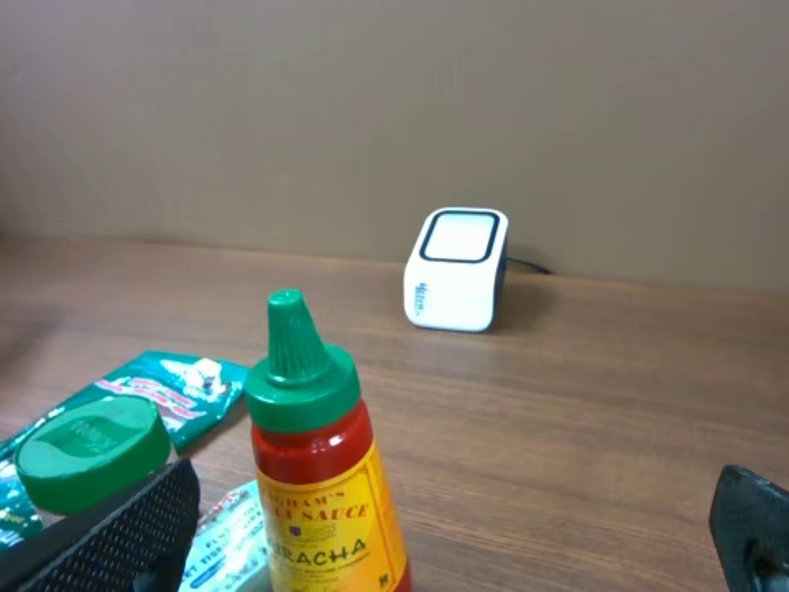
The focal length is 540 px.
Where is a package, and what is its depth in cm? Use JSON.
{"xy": [227, 550], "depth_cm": 26.1}
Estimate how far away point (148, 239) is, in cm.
81.5
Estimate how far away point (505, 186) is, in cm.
61.7
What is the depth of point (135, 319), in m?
0.582
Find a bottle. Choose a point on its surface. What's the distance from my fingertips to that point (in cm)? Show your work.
Where the fingertips would meet: at (454, 489), depth ≈ 9.5 cm
Bottle: at (334, 528), depth ≈ 19.7 cm
Forward = object depth - fingertip depth = 19.7 - 9.5 = 10.2 cm
Right of the fingertips ≈ -4.5 cm
Down from the fingertips ≈ 5.2 cm
Total distance = √(forward² + right² + down²) = √(10.2² + (-4.5)² + 5.2²) = 12.3 cm
